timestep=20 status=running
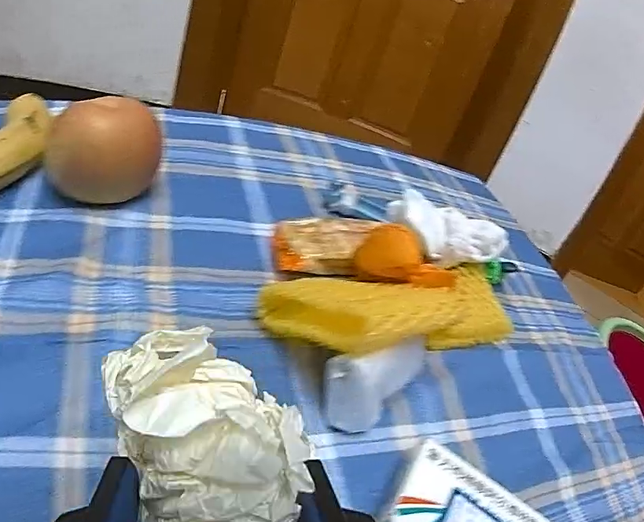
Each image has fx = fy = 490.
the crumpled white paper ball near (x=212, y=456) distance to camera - 4 inches
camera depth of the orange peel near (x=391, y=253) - 10 inches
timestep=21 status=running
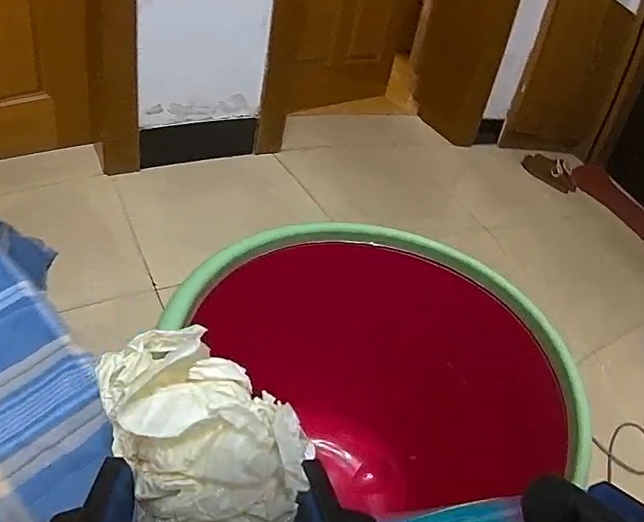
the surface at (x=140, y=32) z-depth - 41 inches
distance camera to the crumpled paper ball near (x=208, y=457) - 4 inches
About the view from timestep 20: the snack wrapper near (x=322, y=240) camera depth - 11 inches
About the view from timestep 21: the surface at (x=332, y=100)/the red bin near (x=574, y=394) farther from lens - the surface at (x=332, y=100)
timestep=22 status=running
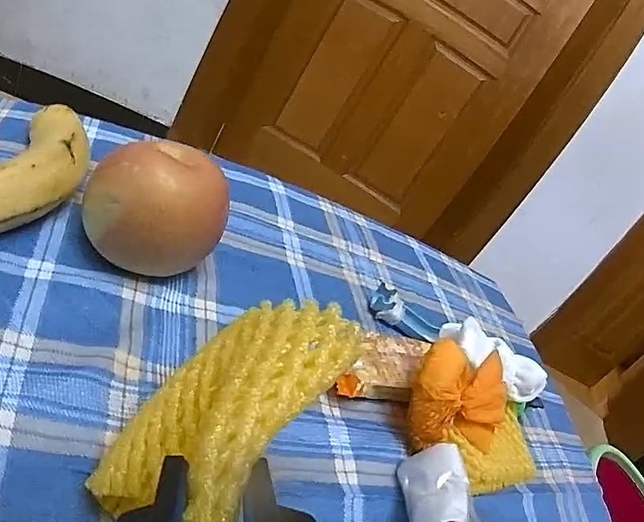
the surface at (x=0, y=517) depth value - 4 inches
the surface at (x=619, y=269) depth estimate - 54 inches
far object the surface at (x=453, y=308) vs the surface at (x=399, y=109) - the surface at (x=399, y=109)
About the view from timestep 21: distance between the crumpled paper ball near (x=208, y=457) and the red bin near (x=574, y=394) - 9 inches
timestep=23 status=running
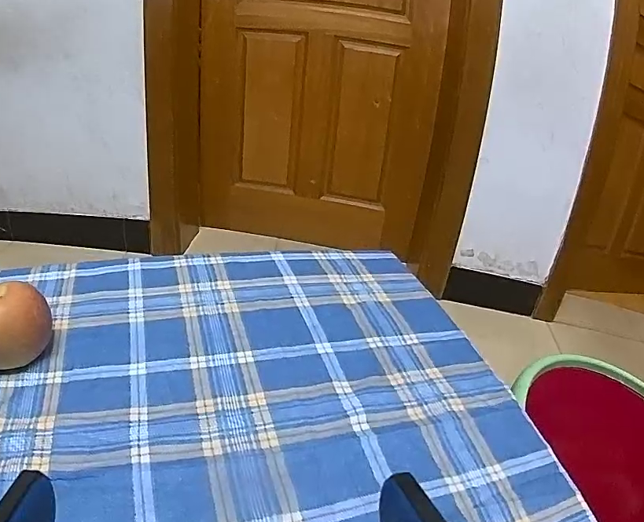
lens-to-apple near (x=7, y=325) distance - 11 inches
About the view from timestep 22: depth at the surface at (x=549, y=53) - 51 inches
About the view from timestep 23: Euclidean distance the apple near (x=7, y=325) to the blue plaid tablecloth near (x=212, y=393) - 6 inches
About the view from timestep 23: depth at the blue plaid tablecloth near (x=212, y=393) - 13 inches
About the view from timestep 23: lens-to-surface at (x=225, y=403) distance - 13 inches
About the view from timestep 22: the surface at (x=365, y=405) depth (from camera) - 10 inches
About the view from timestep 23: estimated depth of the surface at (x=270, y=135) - 63 inches
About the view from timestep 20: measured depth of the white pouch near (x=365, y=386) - 8 inches
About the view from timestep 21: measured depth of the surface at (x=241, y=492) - 4 inches
